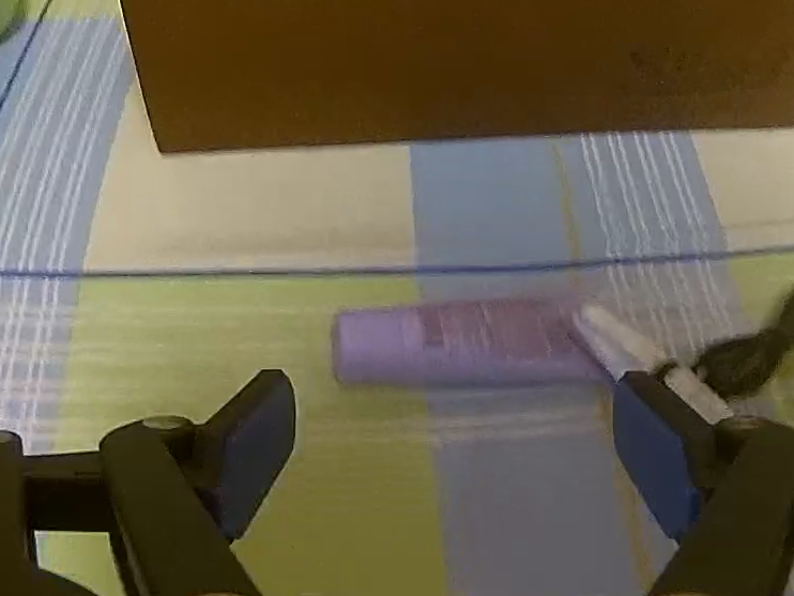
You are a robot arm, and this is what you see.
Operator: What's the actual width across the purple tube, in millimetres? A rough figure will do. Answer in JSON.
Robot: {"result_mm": 33}
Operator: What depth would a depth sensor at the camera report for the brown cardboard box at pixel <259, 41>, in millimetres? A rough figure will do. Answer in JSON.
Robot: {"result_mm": 315}
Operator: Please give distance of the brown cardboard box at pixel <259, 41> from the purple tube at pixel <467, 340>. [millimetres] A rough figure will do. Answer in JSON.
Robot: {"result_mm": 146}
